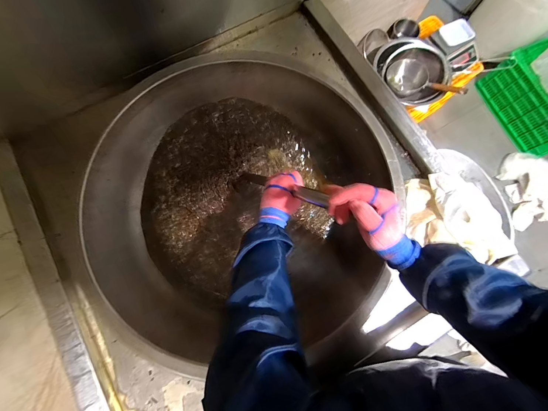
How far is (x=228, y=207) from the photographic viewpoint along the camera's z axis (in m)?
0.683

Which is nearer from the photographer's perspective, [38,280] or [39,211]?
[38,280]

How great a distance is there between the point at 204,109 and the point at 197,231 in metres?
0.356

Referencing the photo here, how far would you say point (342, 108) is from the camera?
64.6 centimetres

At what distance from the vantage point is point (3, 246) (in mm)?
494

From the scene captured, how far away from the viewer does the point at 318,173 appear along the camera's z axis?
0.752 meters

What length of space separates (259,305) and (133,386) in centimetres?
44.7

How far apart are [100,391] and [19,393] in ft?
0.468

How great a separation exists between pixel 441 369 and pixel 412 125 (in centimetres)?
57.9

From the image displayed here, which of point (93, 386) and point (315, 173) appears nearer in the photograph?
point (93, 386)

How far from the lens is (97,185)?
574 millimetres

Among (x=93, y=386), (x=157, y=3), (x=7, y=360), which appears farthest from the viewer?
(x=157, y=3)

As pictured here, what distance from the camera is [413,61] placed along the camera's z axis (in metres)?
1.147

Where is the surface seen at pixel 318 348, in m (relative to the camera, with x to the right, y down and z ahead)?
(0.096, 0.306, 0.513)

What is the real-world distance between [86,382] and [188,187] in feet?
1.553

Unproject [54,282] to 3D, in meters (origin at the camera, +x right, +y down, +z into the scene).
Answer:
(-0.488, 0.170, 0.534)

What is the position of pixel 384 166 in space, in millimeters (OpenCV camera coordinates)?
(280, -97, 606)

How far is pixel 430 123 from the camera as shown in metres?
1.598

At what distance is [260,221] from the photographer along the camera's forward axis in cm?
46.3

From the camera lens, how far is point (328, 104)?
2.185 feet

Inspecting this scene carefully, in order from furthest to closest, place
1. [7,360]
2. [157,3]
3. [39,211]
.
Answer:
[157,3] > [39,211] > [7,360]

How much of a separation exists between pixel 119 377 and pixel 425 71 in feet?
5.210
